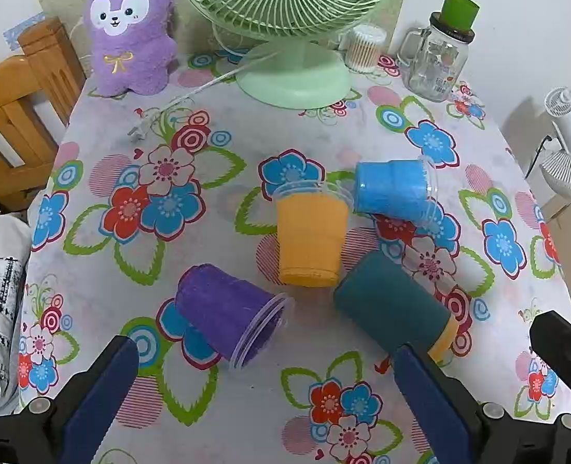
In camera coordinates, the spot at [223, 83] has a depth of 0.438m.
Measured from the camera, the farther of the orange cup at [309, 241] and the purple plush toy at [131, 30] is the purple plush toy.
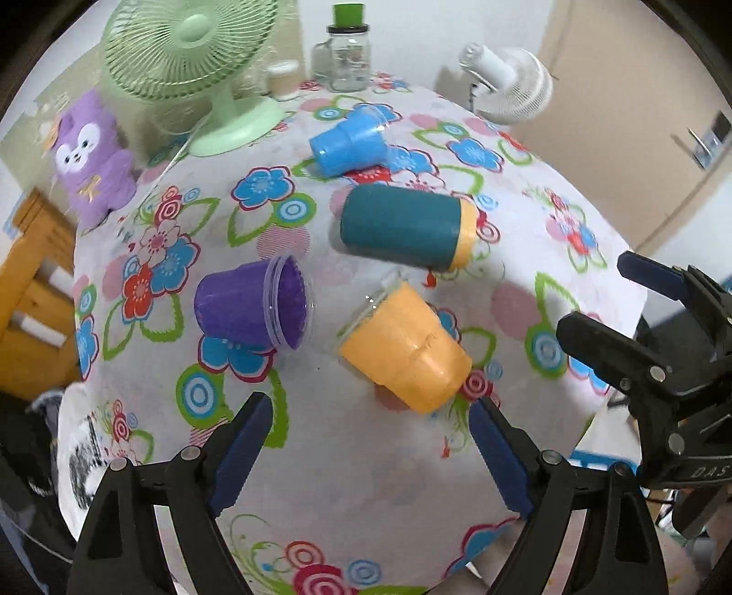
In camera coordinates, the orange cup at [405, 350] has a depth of 0.162m.
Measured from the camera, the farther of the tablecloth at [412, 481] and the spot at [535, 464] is the tablecloth at [412, 481].
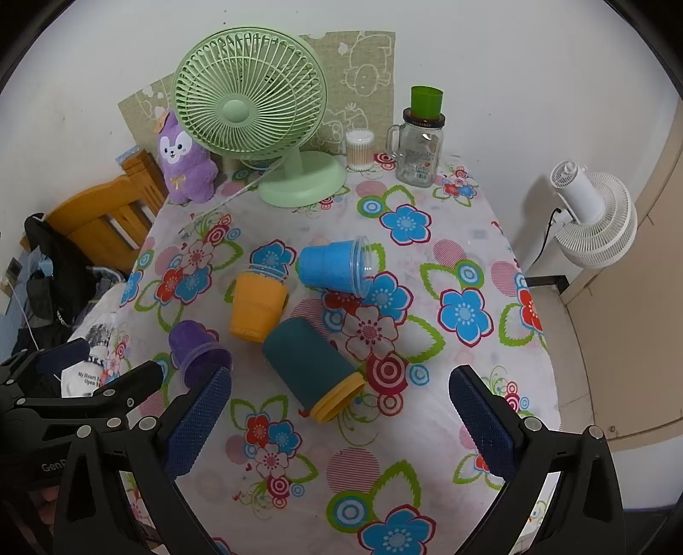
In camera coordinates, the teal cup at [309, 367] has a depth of 0.250m.
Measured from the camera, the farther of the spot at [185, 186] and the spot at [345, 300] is the spot at [185, 186].
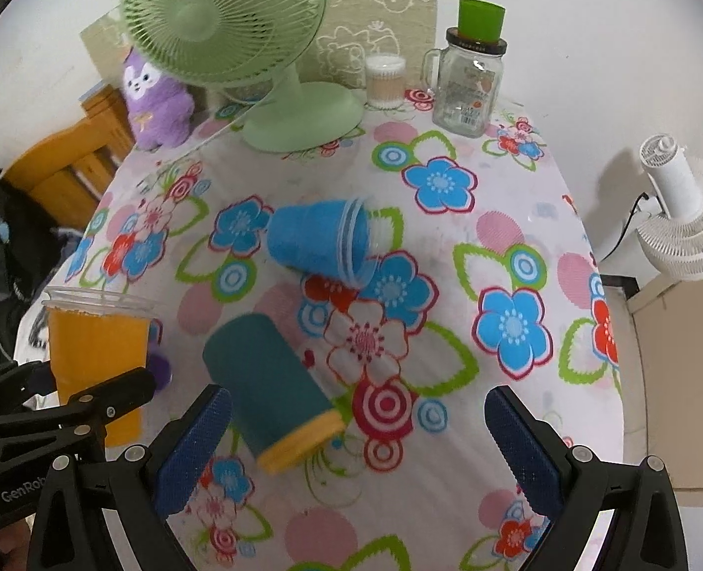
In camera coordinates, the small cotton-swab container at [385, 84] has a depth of 0.354m.
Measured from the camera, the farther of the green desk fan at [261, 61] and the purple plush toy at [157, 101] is the purple plush toy.
